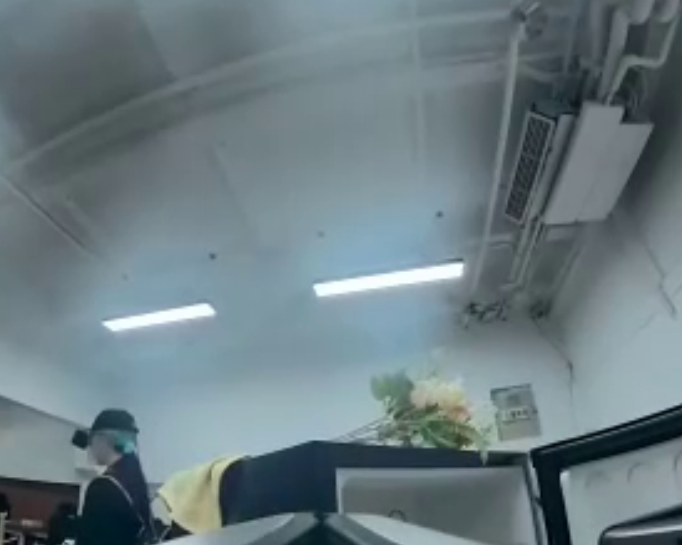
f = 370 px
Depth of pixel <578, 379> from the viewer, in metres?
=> about 3.53 meters
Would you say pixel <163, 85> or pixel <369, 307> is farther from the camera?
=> pixel <369, 307>
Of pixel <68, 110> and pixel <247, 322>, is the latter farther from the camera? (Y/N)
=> Y
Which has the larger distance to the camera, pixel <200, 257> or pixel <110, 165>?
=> pixel <200, 257>
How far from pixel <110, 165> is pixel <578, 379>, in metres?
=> about 4.76 meters
